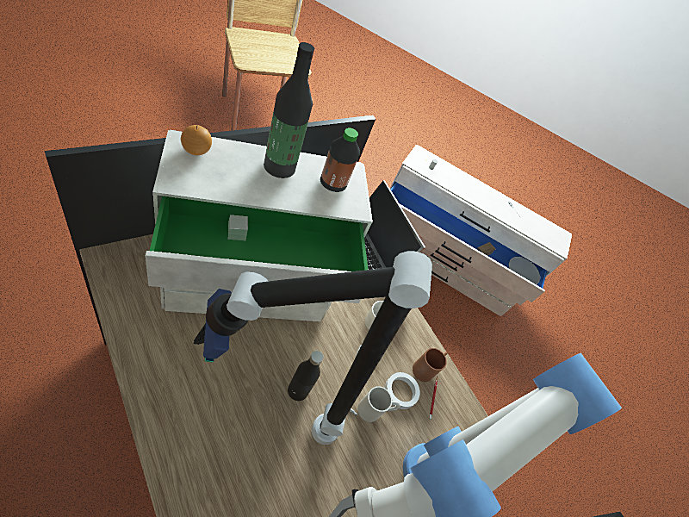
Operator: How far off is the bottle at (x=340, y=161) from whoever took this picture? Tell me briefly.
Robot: Maybe 38.7 inches.
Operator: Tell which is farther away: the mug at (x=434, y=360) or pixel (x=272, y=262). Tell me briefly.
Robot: The mug at (x=434, y=360), by depth.
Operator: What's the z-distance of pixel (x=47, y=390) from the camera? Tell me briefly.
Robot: Looks like 64.9 inches.
